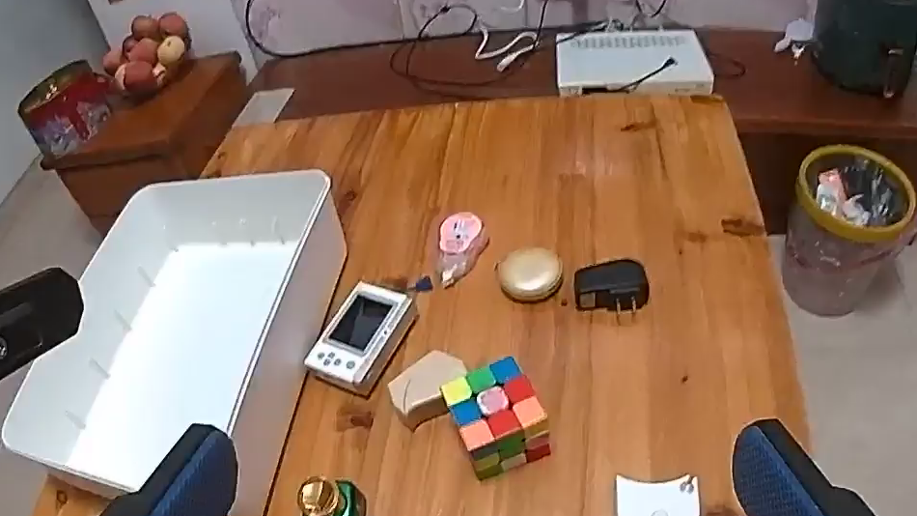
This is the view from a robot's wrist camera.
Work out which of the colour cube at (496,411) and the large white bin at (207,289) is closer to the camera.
the colour cube

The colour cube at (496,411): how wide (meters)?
0.055 m

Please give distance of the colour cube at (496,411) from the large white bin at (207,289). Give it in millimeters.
361 mm

